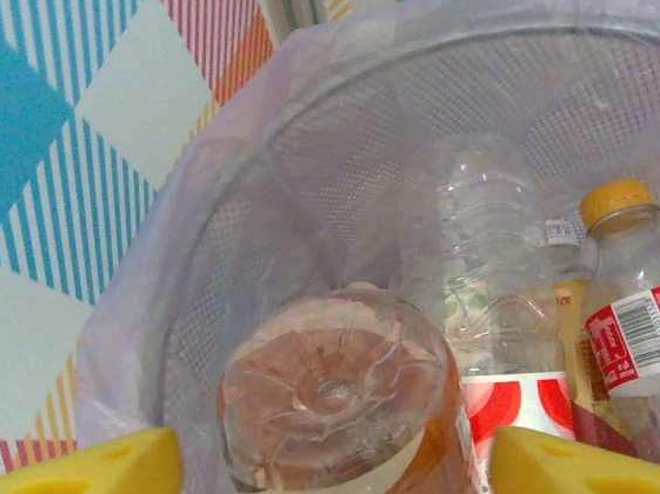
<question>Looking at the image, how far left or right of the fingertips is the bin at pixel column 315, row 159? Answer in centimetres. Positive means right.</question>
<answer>-0.7</answer>
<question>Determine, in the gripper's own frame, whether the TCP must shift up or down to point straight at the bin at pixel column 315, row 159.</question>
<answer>up</answer>
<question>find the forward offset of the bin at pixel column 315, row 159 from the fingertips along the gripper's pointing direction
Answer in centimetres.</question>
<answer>11.9</answer>
